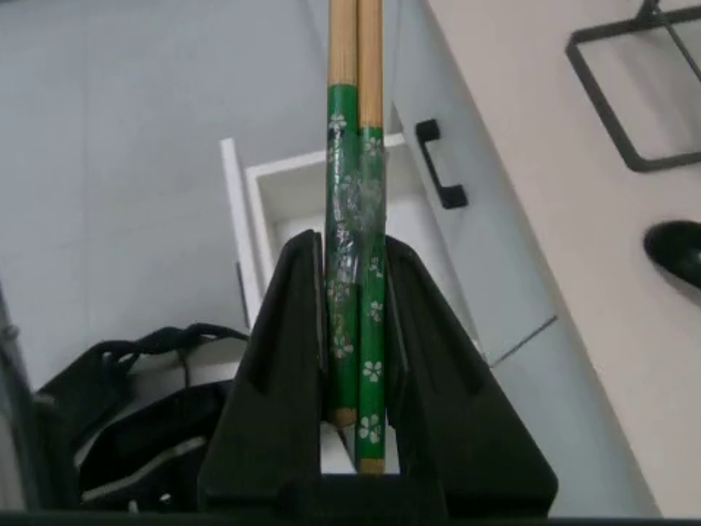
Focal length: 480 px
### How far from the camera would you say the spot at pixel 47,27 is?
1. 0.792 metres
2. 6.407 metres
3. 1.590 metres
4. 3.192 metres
3

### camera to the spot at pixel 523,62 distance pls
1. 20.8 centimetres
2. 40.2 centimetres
2

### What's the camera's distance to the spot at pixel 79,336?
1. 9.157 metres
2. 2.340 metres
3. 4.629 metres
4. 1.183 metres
4

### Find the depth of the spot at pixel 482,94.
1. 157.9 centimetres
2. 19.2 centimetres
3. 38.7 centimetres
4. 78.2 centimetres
3

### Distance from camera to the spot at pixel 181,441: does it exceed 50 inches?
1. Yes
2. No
2

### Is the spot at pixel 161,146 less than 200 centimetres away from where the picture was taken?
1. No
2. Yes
2

